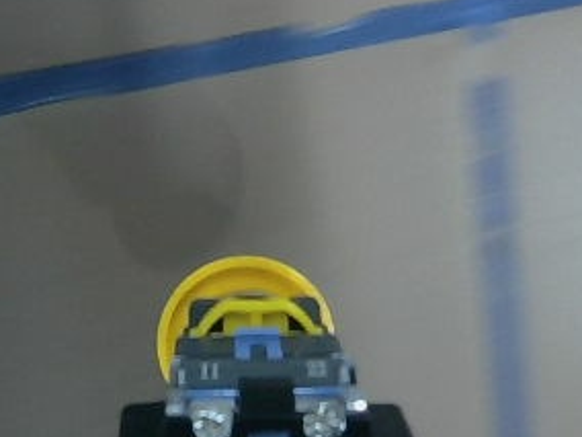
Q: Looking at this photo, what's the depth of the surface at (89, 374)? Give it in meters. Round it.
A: approximately 0.25 m
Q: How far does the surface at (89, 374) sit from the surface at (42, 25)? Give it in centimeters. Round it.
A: approximately 9 cm
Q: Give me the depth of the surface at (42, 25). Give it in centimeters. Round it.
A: approximately 24 cm
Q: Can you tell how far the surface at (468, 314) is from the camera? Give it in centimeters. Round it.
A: approximately 32 cm
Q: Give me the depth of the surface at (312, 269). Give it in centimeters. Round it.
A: approximately 29 cm
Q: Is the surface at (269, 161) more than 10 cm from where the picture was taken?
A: yes
